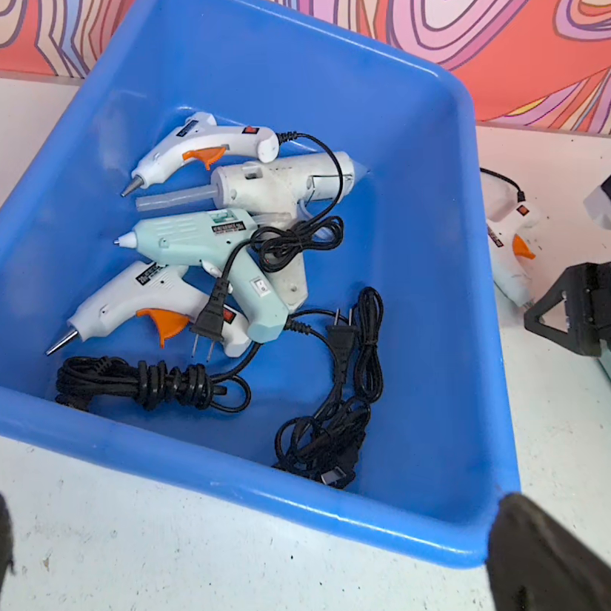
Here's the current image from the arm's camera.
Moving the storage box at (208, 49) away from the photo's centre by pushing: which side is the pusher on, right or left?
A) right B) left
A
Of the two sideways gaps around the teal glue gun at (198, 237), is the gap to the left border the larger one?
A) no B) yes
A
The storage box at (208, 49) should sit in the middle of the final image. Trimming is not allowed, only adding canvas: which side, left or right?
A) right B) left
B
